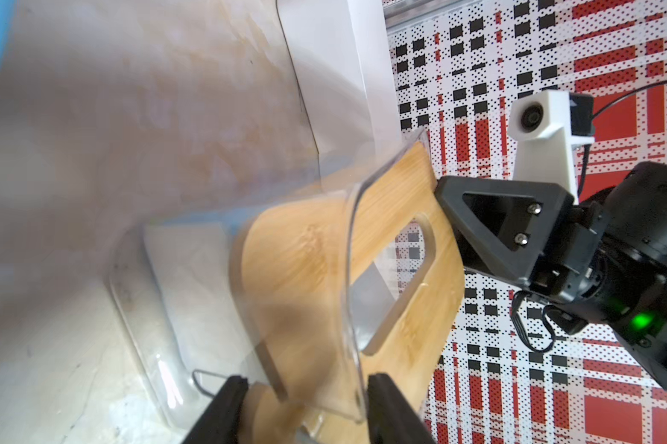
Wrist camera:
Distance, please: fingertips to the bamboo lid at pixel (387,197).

The gap is 0.090 m.

